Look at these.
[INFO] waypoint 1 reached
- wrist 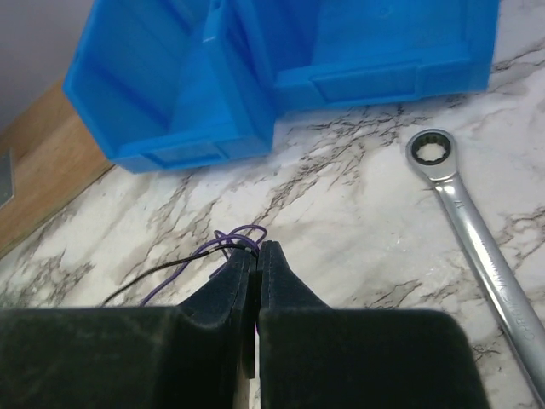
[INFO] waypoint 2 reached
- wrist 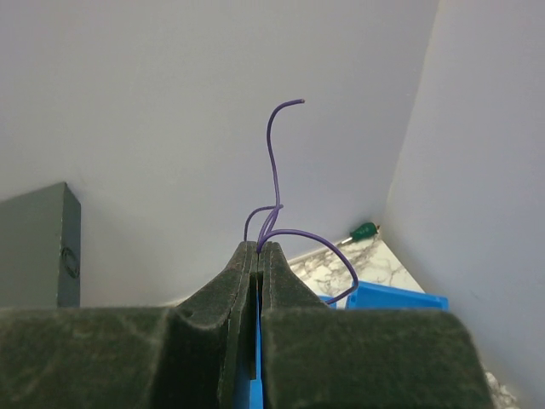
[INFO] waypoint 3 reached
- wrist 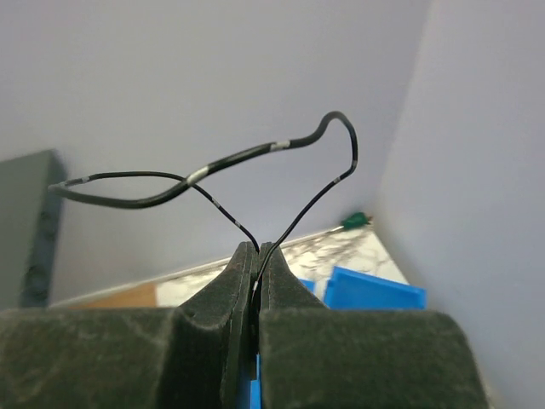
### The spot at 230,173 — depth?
57.2 cm

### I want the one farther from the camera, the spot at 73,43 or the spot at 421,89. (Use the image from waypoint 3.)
the spot at 421,89

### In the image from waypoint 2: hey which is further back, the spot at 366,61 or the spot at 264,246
the spot at 366,61

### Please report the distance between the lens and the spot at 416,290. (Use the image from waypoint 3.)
53.4 cm

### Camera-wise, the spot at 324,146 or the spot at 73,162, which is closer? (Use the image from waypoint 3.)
the spot at 73,162

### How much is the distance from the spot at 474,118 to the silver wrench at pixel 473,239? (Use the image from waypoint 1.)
9.0 cm

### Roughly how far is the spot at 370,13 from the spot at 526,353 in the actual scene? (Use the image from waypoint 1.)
29.0 cm

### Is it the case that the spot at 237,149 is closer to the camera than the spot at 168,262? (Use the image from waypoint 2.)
yes

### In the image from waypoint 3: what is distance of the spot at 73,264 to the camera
60.4 cm

